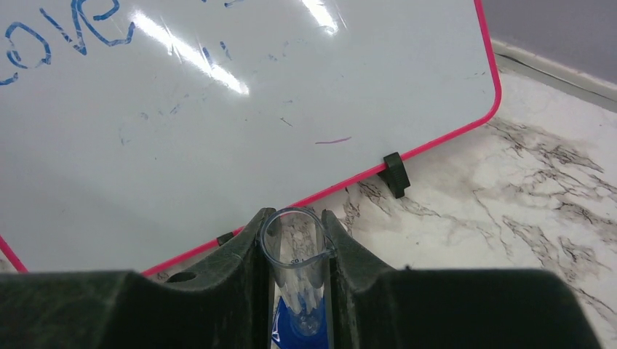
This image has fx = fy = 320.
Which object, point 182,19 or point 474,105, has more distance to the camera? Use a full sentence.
Seen from the camera, of point 182,19 and point 474,105 the further one is point 474,105.

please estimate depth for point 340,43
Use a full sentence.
Relative to the camera, point 340,43 sits at a depth of 0.242 metres.

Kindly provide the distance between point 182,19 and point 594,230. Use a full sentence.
The distance of point 182,19 from point 594,230 is about 0.353 metres.

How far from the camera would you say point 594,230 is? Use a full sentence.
From the lens, point 594,230 is about 0.247 metres away.

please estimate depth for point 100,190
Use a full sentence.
In camera coordinates, point 100,190 has a depth of 0.237 metres.

